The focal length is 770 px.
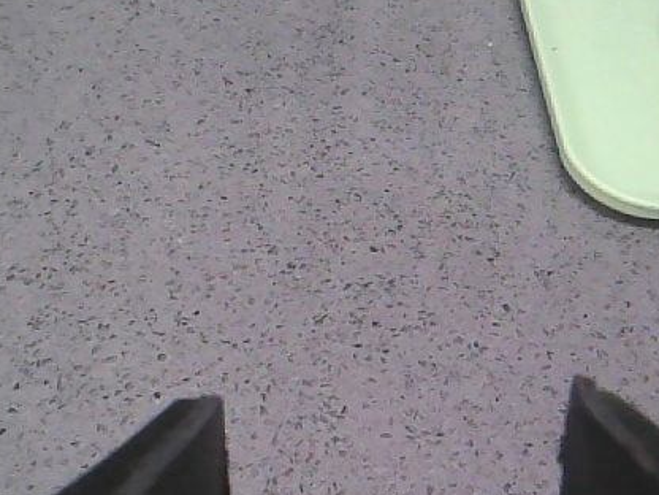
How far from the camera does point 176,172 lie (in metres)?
0.306

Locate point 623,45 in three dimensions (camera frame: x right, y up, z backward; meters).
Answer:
(0.148, 0.102, -0.384)

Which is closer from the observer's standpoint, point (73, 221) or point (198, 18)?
point (73, 221)

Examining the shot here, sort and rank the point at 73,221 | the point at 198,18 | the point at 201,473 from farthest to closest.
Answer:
the point at 198,18, the point at 73,221, the point at 201,473

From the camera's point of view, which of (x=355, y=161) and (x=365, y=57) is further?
(x=365, y=57)

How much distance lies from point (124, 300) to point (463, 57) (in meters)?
0.200

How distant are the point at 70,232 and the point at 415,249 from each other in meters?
0.123

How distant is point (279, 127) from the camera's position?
0.328 m

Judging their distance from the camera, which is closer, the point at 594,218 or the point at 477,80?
the point at 594,218

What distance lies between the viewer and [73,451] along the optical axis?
230mm

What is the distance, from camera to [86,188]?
0.977 ft

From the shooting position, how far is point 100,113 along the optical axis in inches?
12.80

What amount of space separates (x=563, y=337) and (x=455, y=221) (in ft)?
0.205

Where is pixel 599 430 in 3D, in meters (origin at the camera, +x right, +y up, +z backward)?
(0.035, -0.024, -0.099)

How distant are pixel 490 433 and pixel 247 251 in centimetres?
10.7

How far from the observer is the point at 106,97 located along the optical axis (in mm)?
332

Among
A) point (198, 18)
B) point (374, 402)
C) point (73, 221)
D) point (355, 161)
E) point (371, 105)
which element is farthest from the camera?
point (198, 18)

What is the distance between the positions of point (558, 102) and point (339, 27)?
0.113m

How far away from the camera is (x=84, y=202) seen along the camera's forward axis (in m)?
0.293

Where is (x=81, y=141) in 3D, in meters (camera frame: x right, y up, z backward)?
(-0.096, 0.041, -0.313)

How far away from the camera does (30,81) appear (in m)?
0.335

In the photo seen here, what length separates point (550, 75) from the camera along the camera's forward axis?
0.345 meters

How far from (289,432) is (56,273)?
99 mm
